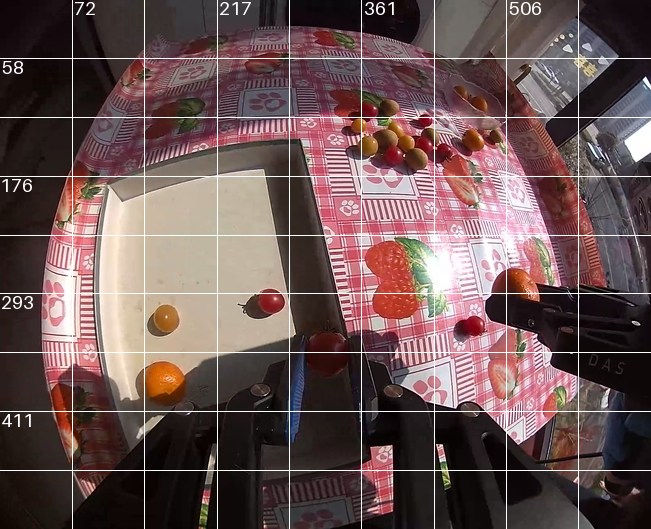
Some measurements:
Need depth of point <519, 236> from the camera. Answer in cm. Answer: 28.9 cm
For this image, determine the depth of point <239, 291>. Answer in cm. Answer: 20.6 cm
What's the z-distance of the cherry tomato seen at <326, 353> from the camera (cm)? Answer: 11.1 cm
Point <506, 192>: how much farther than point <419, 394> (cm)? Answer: 9.2 cm
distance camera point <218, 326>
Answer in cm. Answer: 19.6 cm
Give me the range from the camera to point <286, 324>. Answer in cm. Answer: 20.7 cm
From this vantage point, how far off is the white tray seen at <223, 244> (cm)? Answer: 21.3 cm
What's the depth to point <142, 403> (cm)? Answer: 16.4 cm
